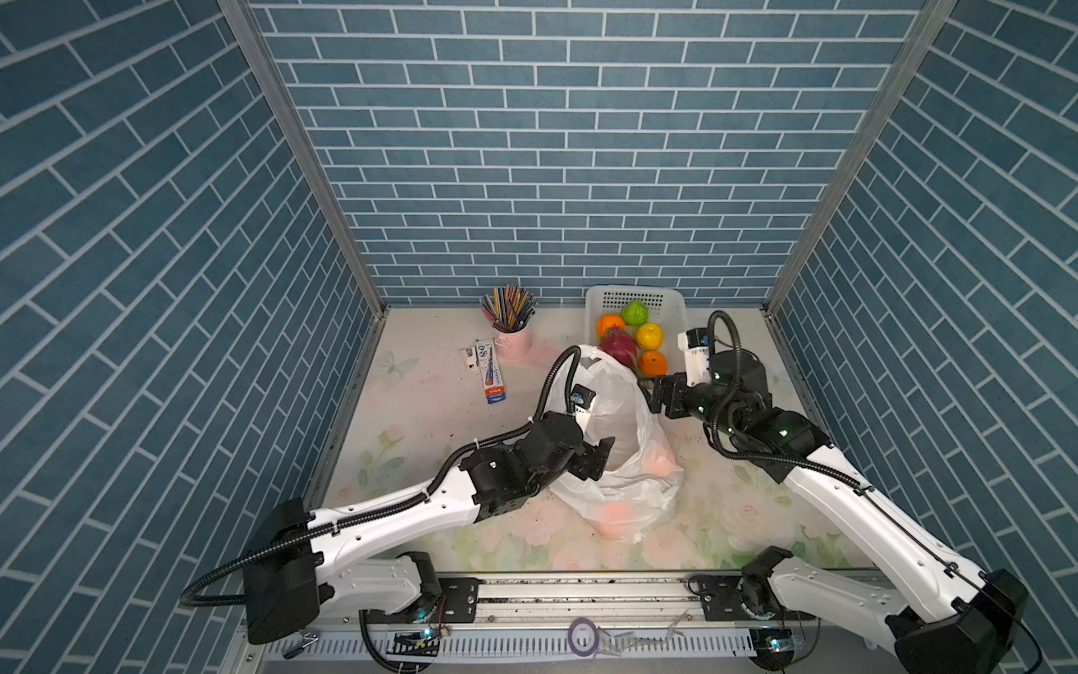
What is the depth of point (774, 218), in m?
1.05
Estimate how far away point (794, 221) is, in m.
1.05
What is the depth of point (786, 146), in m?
0.91
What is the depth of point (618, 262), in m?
1.15
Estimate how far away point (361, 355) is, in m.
1.18
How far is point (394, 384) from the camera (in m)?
1.07
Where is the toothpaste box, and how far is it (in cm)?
(489, 366), 107.9 cm
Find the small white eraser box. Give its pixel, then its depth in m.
(469, 359), 1.080 m
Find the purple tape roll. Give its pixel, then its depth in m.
(578, 622), 0.739 m
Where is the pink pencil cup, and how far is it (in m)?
(514, 346), 1.050 m
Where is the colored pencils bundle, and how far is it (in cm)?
(508, 308), 105.5 cm
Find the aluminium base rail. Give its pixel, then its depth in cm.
(633, 626), 72.9 cm
